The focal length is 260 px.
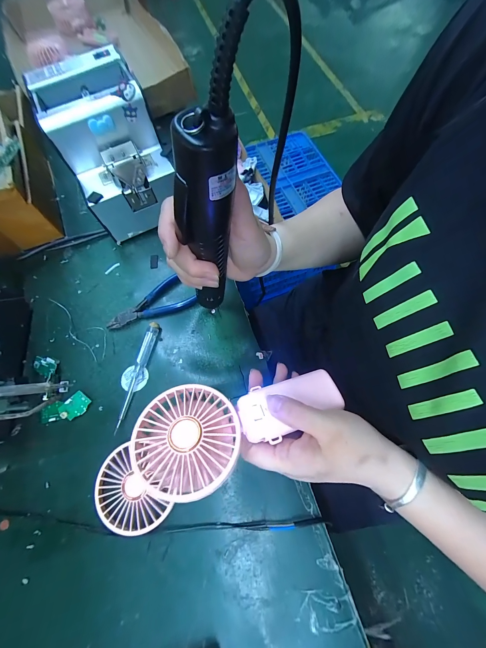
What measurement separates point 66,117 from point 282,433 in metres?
0.412

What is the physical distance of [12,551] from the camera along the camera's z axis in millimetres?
265

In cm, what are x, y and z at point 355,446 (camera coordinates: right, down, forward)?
(8.9, 9.6, 20.3)

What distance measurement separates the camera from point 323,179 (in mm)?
907

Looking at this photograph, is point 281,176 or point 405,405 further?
point 281,176

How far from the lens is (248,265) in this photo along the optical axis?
0.853 feet

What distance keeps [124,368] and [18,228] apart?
0.251 metres

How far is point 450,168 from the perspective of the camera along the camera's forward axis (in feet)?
0.587

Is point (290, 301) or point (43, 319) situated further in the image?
point (290, 301)

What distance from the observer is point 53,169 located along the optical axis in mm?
457

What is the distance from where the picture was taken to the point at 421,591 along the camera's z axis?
808 millimetres

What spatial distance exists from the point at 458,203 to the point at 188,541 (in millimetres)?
376

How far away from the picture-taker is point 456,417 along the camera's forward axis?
7.11 inches

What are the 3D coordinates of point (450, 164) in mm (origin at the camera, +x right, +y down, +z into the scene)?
(144, -110, 178)

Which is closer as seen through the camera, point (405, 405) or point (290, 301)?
point (405, 405)

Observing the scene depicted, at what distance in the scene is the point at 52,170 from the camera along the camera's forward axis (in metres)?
0.457

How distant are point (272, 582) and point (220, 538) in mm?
63

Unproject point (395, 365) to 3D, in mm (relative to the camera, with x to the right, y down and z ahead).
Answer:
(130, 36, 220)

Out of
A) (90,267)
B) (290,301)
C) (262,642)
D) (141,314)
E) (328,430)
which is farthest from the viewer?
(290,301)

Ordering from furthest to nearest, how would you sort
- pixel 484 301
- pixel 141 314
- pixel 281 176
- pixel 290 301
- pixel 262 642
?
pixel 281 176 > pixel 290 301 > pixel 141 314 > pixel 262 642 > pixel 484 301

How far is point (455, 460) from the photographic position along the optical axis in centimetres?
18.4

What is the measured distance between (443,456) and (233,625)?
0.815 ft

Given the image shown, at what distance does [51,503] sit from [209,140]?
0.380 metres
